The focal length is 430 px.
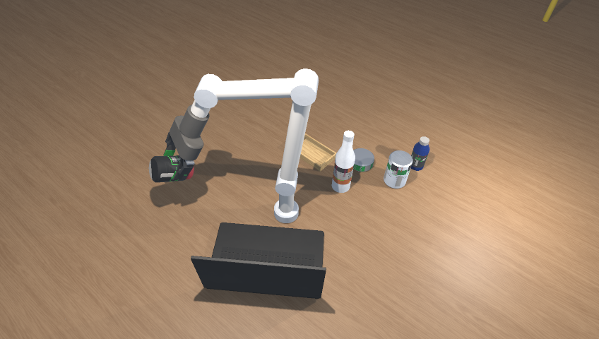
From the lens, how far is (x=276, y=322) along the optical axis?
108.8 cm

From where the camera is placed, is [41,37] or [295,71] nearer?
[295,71]

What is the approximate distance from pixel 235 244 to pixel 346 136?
17.43 inches

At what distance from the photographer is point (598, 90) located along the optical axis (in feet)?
5.92

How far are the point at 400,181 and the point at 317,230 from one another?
0.33m

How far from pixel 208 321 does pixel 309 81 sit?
0.65m

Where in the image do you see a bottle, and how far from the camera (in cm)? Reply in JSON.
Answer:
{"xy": [420, 153], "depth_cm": 140.0}

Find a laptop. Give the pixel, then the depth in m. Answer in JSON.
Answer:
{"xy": [265, 250], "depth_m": 1.216}

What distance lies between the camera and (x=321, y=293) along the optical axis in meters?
1.10

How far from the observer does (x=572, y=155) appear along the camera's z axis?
1537mm

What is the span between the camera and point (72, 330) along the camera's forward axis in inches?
41.62

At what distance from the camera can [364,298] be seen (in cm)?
114.0

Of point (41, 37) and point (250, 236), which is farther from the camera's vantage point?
point (41, 37)

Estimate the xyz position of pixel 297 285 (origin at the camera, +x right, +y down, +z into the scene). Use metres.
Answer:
(-0.004, 0.289, 1.064)

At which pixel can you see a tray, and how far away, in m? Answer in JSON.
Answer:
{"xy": [316, 153], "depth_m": 1.496}

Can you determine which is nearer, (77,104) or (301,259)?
(301,259)

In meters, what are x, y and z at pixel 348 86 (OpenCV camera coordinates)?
(0.203, -0.344, 1.770)

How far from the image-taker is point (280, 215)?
1273mm

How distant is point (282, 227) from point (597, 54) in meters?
1.76

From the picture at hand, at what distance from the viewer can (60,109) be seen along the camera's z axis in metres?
1.61
